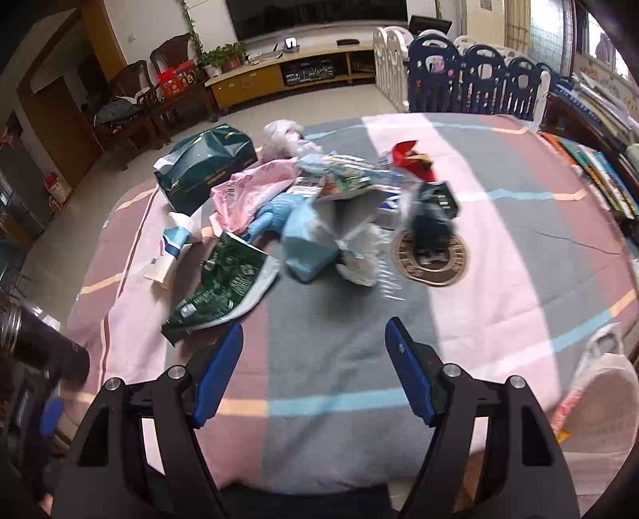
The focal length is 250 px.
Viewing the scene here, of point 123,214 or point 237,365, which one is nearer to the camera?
point 237,365

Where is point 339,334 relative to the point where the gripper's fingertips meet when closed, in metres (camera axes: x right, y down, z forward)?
(0.019, 0.029, 0.078)

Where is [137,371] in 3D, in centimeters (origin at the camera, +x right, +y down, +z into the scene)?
(-19.3, 12.2, 19.2)

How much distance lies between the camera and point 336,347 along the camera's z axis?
200 millimetres

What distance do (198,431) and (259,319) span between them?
0.132 m

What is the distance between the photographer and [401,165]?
27.6 cm

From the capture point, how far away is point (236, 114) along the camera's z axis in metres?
1.826

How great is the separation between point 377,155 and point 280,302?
26.0cm

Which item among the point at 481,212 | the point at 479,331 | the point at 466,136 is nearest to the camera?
the point at 479,331

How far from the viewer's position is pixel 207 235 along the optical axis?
11.38 inches

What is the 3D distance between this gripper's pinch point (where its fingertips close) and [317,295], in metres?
0.103

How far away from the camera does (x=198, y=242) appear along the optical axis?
28.3 cm

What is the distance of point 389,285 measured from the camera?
22.5cm

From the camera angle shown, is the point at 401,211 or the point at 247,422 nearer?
the point at 247,422

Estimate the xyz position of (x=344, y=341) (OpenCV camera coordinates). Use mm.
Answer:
(24, 71, 202)

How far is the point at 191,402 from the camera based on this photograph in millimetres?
61

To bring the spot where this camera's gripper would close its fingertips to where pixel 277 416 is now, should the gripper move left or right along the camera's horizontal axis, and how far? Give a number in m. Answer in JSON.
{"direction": "left", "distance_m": 0.034}

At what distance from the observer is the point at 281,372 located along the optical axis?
195 mm

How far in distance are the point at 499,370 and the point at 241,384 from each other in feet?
0.760

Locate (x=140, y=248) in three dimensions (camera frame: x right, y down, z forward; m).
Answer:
(-0.285, -0.017, 0.325)

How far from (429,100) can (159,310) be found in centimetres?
166.9

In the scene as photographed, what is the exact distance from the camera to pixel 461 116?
15.63 inches

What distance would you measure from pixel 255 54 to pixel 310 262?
250.0cm

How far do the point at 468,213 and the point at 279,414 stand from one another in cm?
29.5

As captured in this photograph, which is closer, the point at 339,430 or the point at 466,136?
the point at 339,430

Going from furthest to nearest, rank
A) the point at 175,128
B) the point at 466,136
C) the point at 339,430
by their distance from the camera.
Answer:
1. the point at 175,128
2. the point at 466,136
3. the point at 339,430

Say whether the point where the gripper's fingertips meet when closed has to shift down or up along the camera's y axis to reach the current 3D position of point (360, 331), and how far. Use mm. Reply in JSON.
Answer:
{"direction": "down", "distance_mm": 27}
